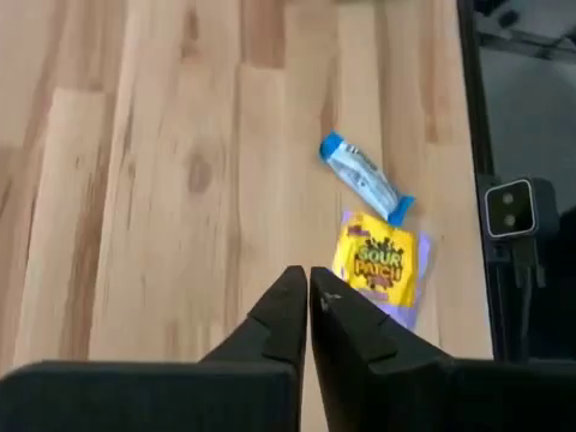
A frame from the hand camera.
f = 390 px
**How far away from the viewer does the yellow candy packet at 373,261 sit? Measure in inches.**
12.3 inches

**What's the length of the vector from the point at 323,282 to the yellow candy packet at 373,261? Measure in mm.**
231 millimeters

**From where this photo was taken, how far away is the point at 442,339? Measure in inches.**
12.6 inches

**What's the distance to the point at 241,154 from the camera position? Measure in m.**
0.308 meters

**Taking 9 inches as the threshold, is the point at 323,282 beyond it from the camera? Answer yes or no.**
No

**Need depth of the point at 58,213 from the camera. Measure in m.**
0.262 meters

